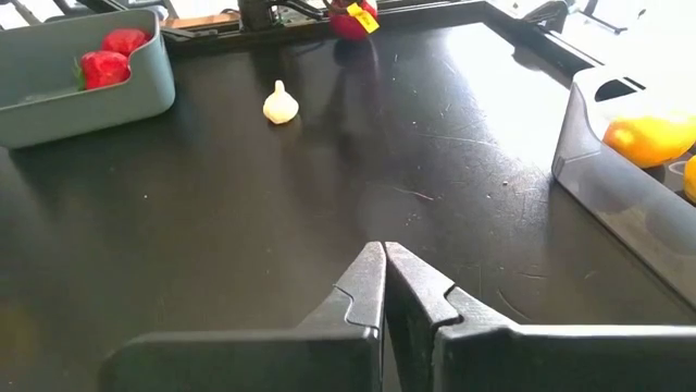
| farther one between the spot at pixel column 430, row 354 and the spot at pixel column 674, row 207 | The spot at pixel column 674, row 207 |
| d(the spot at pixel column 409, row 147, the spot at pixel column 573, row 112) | 0.137 m |
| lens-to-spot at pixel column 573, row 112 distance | 0.258 m |
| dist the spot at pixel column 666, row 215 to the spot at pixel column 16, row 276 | 0.439 m |
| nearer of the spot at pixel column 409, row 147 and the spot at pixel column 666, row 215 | The spot at pixel column 666, row 215 |
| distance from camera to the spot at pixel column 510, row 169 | 0.311 m |
